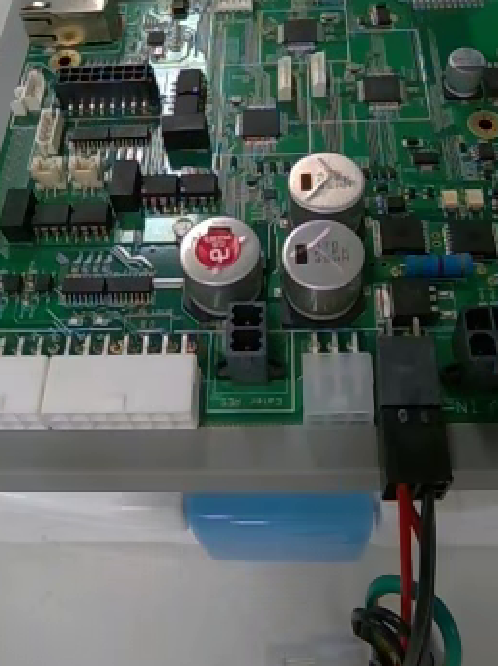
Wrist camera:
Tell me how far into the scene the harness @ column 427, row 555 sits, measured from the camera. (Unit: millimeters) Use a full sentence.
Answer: The distance from the camera to the harness @ column 427, row 555 is 147 millimeters.
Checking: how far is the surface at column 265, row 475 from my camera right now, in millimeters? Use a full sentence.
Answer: The camera sees the surface at column 265, row 475 at a depth of 158 millimeters.
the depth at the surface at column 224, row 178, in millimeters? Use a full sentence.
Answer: The surface at column 224, row 178 is at a depth of 193 millimeters.
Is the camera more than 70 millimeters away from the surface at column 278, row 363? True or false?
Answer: True
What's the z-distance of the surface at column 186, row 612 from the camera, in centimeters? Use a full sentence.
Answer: The depth of the surface at column 186, row 612 is 29.6 centimeters.
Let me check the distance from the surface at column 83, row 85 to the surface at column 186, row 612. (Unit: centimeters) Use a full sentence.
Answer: The surface at column 83, row 85 and the surface at column 186, row 612 sit about 19.7 centimeters from each other.
